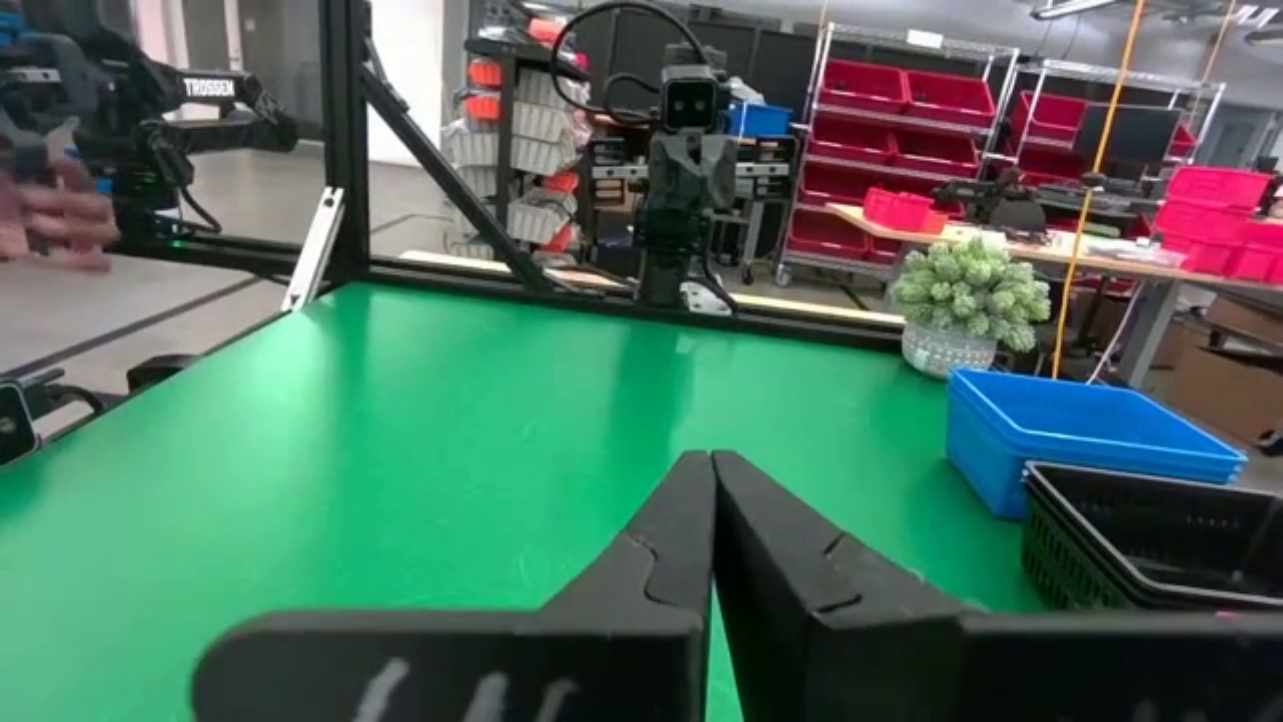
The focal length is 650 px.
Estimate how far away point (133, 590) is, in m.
0.283
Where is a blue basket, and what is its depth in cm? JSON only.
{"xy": [1071, 414], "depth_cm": 50.6}
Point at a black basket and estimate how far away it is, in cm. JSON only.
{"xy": [1143, 542], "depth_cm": 38.2}
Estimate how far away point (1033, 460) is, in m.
0.410
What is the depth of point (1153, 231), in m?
2.552
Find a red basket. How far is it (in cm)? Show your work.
Pixel: (863, 87)
Edges: (824, 80), (907, 93)
Span in the image = sqrt((907 - 824)^2 + (93 - 80)^2) = 84 px
Real span ≈ 50.4 cm
Depth = focal length * real span / span in the image = 650 * 50.4 / 84 = 390.0 cm
